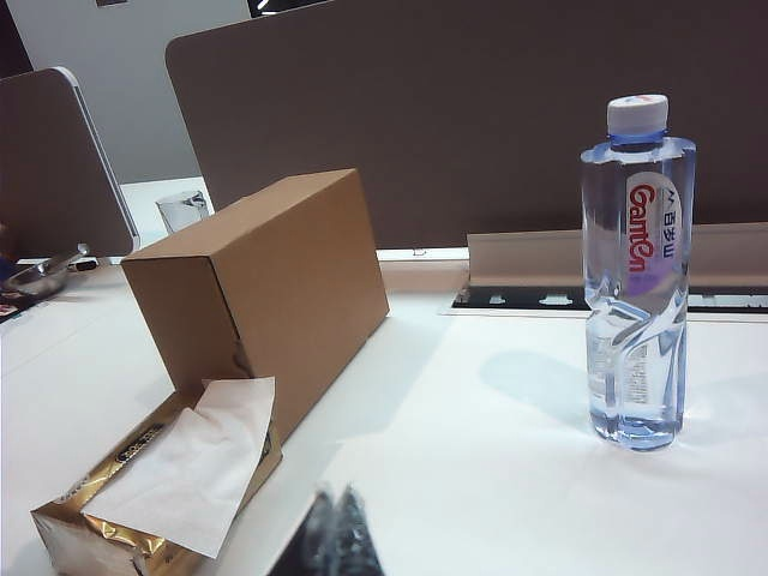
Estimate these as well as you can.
Advance the TCP 28 centimetres along its approach direction: would it remain short of the tissue pack?
=> no
how far r the fingers from the brown box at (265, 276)
(Unit: cm)
=> 34.7
Please estimate how far the bottle lies ahead of the gripper tips along its pointing axis. (Unit: cm)
=> 22.4
Operator question: is the tissue pack on the right of the gripper?
=> no
In which lateral direction, left or right, does the bottle sit relative to the gripper?
=> right
